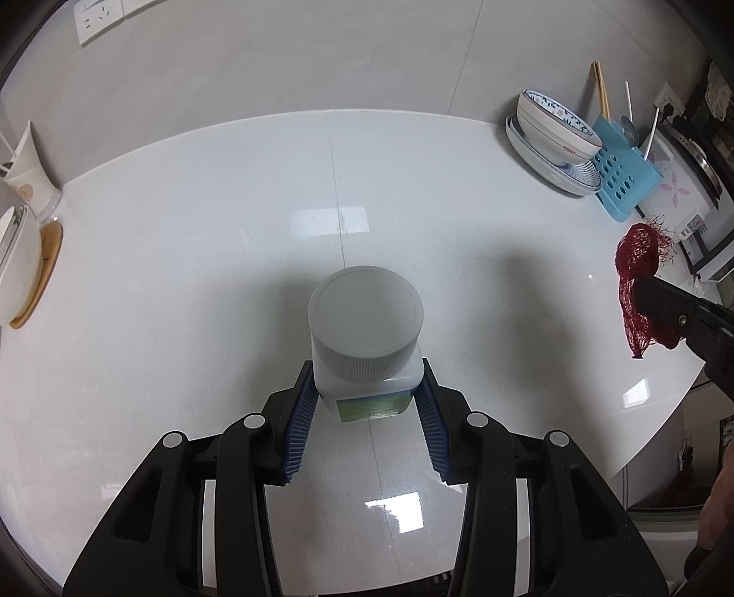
- Need depth of the white pill bottle at (x=367, y=340) from the camera.
(a) 80 mm
(b) 114 mm
- (a)
- Not the pixel distance, the real one: how far is the spot at pixel (x=409, y=111) from the white pill bottle at (x=367, y=340)?
(a) 418 mm
(b) 862 mm
(c) 1778 mm
(d) 3669 mm
- (a)
- The spot at pixel (x=381, y=156) further away than the spot at pixel (x=409, y=111)?
(a) No
(b) Yes
- (a)
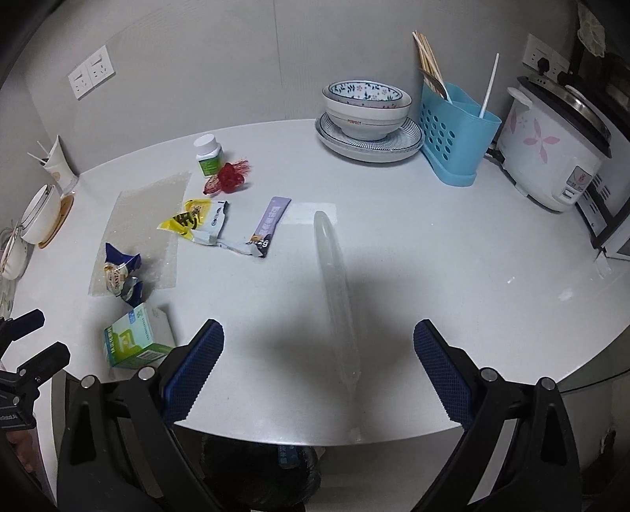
- Need depth of the white pill bottle at (x=209, y=154) from the camera.
(a) 527 mm
(b) 850 mm
(c) 327 mm
(d) 203 mm
- (c)
- Not the pixel distance, the real one: how far is the plate at (x=367, y=153) from the blue utensil holder at (x=457, y=134)?
(a) 59 mm
(b) 214 mm
(c) 91 mm
(d) 140 mm
- (d)
- The spot at pixel (x=491, y=199) further away than the blue utensil holder at (x=457, y=134)?
(a) No
(b) Yes
- (b)
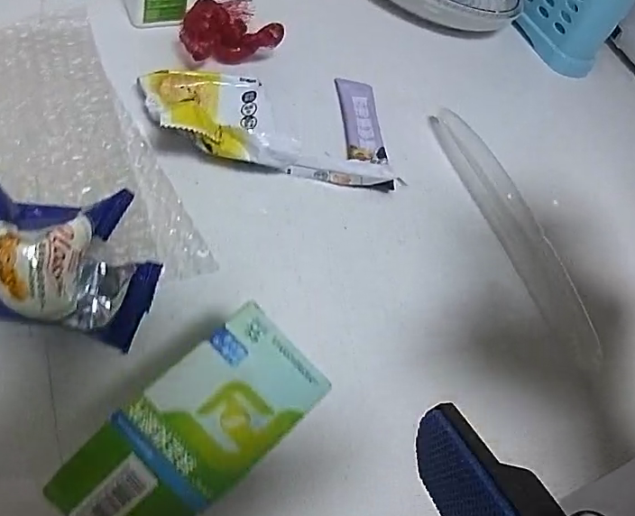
- Need depth of the spot at pixel (x=233, y=216) from the camera.
(a) 2717 mm
(b) 1292 mm
(c) 292 mm
(d) 614 mm
- (c)
- Not the pixel distance, the real one: how far is the spot at pixel (x=101, y=3) from the red plastic scrap at (x=225, y=28)?
(a) 61 mm
(b) 105 mm
- (b)
- The blue snack wrapper at (x=53, y=261) further away than the purple sachet at (x=364, y=130)?
(a) No
(b) Yes
- (a)
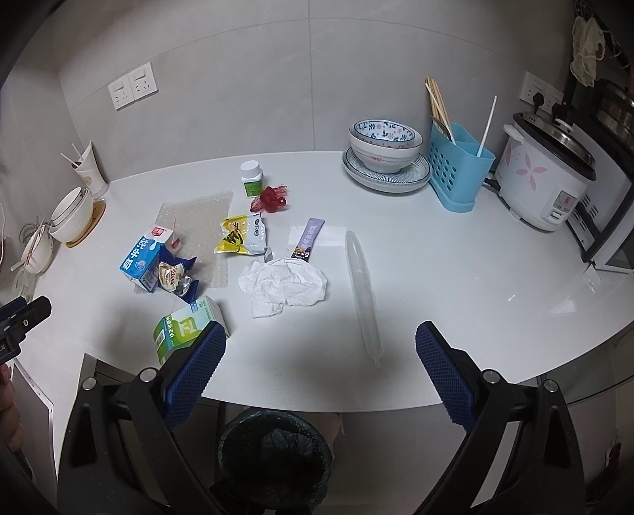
- Need depth of the crumpled white tissue at (x=285, y=283) from the camera.
(a) 337 mm
(b) 641 mm
- (a)
- Not the pixel distance, the real one: how far is the blue cutlery holder at (x=456, y=166) from the crumpled white tissue at (x=285, y=283)?
(a) 535 mm
(b) 355 mm
- (b)
- The spot at pixel (x=318, y=442) further away than the yellow wrapper at (x=242, y=236)?
(a) Yes
(b) No
- (a)
